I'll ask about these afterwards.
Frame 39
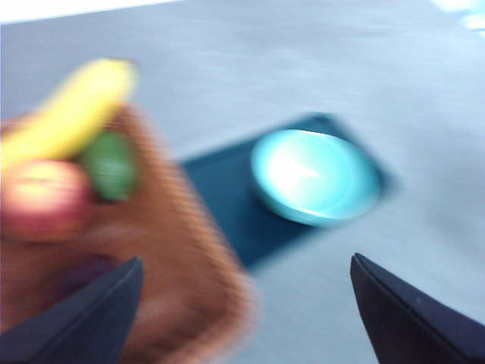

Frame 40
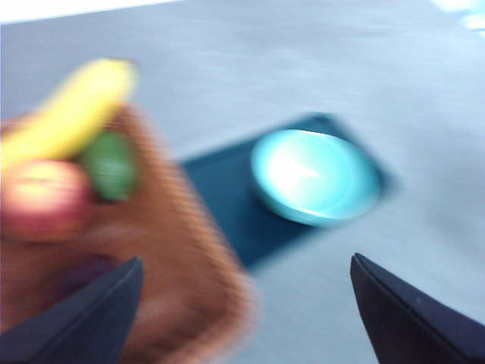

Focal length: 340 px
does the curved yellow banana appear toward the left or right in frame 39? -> left
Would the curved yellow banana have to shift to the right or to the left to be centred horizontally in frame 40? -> right
